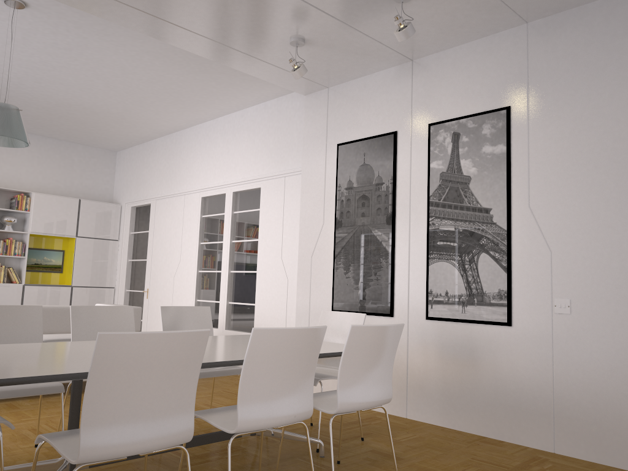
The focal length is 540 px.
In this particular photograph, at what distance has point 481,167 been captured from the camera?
15.0ft

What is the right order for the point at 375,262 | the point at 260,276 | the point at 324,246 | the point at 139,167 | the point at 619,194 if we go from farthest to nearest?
the point at 139,167, the point at 260,276, the point at 324,246, the point at 375,262, the point at 619,194

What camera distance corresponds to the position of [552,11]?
4242mm

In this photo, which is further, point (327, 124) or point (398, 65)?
point (327, 124)

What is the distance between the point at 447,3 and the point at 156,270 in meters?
6.13

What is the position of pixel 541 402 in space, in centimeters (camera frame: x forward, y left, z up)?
(402, -169, -132)

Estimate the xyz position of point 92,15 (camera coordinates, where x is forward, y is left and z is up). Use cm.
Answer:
(495, 202, 190)

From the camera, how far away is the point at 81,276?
914cm

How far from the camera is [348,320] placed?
4334 mm

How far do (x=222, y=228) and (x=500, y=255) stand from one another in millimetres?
4210

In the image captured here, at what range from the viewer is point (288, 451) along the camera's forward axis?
373cm

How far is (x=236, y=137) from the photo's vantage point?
7.45m

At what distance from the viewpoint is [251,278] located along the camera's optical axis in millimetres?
6941

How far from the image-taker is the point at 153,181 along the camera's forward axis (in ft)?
29.5

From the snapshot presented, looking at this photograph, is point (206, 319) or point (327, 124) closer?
point (206, 319)

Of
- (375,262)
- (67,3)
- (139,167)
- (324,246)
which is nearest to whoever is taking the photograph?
(67,3)

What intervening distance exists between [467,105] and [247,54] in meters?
2.13

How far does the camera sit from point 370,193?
540cm

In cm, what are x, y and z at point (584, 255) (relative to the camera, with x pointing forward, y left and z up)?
(392, -195, -23)

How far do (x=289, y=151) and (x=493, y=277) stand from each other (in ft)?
10.3

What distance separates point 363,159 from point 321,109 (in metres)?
0.93

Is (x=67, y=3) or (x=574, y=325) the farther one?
(x=67, y=3)

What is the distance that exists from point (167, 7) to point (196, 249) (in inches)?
161
